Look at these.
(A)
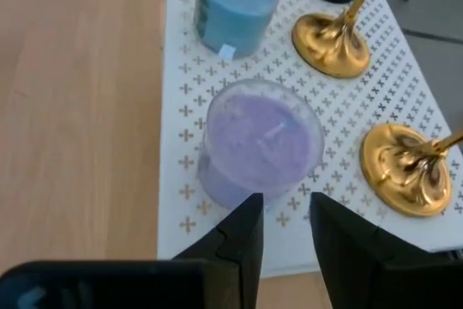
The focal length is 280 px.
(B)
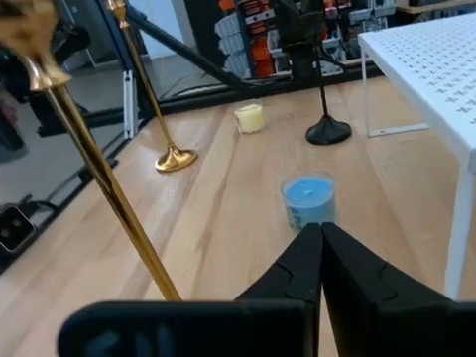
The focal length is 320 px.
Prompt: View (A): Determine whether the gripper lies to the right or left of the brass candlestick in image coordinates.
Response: Left

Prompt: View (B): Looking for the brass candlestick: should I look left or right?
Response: Left

